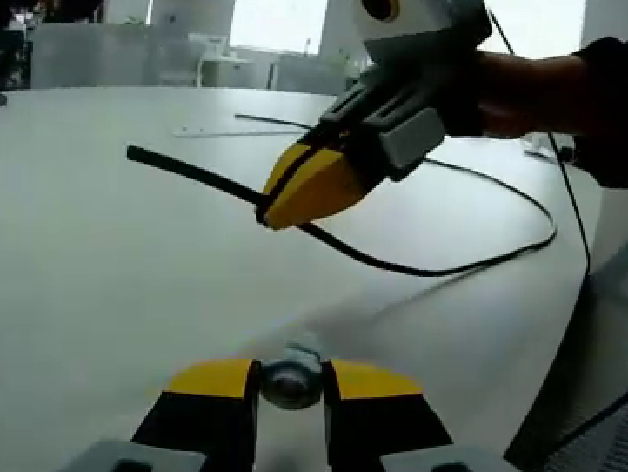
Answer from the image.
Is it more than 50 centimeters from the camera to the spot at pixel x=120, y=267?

No.

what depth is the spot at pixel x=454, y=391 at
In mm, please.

198 millimeters.

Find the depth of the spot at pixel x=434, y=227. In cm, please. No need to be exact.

42 centimeters.

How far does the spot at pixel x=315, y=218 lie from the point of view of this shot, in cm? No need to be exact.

18 centimeters.

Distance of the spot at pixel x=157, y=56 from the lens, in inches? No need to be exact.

41 inches.

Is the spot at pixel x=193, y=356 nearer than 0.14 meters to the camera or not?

No.

